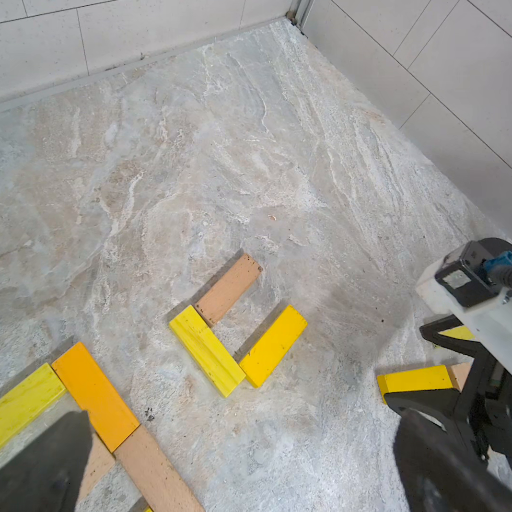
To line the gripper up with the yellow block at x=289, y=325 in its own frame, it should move 52 millimetres to the right and 153 millimetres down.
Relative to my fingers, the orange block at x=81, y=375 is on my left.
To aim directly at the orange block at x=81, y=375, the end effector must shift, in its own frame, down.
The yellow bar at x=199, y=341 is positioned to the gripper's left.
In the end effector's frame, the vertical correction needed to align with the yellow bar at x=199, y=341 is 145 millimetres down.
